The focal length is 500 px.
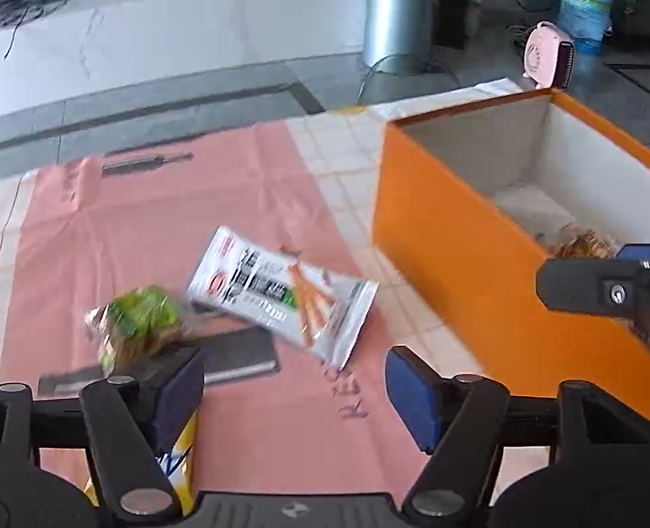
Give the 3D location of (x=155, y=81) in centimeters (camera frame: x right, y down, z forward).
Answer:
(-57.6, -62.2, 153.9)

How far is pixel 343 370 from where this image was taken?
330 mm

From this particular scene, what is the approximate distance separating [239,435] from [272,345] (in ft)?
0.24

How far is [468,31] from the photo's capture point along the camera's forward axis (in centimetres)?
189.7

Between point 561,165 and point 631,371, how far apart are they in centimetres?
29.2

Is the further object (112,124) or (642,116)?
(642,116)

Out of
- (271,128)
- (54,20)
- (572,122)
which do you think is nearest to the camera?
(572,122)

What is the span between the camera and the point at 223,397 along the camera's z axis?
1.016 feet

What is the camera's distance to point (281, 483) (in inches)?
10.68

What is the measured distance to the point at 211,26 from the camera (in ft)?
4.90

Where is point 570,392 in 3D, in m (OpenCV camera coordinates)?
(0.050, 0.027, 0.090)

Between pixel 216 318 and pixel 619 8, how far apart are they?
270.8 centimetres

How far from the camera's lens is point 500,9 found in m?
2.13

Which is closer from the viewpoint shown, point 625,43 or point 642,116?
point 642,116

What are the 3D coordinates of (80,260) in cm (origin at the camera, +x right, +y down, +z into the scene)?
(-20.9, -0.1, 38.7)

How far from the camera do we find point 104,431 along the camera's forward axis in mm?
76

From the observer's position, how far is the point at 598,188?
0.42 metres

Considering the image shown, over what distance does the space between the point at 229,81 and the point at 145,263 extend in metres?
1.32

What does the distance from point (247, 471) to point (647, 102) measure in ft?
7.13

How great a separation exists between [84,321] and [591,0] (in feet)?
8.03

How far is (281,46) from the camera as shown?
64.50 inches

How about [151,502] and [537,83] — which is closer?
[151,502]

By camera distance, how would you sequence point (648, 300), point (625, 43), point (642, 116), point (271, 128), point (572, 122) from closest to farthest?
1. point (648, 300)
2. point (572, 122)
3. point (271, 128)
4. point (642, 116)
5. point (625, 43)
